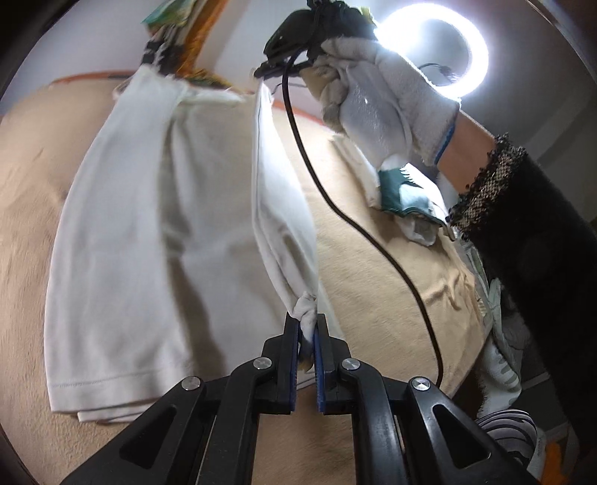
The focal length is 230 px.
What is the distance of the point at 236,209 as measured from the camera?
7.42 inches

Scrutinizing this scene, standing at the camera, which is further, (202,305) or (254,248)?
(254,248)

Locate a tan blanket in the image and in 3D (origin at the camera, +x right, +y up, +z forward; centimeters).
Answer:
(377, 283), at (8.6, -2.9, 25.0)

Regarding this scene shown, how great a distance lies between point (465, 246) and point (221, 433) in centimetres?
90.2

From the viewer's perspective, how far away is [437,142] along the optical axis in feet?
0.444

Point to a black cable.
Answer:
[371, 237]

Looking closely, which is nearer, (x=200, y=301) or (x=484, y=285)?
(x=200, y=301)

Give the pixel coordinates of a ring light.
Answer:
(474,56)

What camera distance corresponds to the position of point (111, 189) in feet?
0.423

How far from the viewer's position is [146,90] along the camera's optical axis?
0.194m

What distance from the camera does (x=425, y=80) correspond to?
0.120 m

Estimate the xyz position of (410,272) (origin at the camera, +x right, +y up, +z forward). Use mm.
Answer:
(159, -21, 309)

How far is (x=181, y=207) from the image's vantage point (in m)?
0.161

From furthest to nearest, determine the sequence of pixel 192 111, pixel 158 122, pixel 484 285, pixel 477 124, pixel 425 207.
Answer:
pixel 484 285
pixel 425 207
pixel 192 111
pixel 158 122
pixel 477 124

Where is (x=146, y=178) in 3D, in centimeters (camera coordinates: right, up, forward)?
(-13.2, 6.8, 15.3)

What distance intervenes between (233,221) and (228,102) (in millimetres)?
267

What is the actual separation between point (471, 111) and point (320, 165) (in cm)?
73.7

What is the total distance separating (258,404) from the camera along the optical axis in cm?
6.2

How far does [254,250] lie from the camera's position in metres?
0.175

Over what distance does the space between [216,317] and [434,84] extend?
2.141 ft
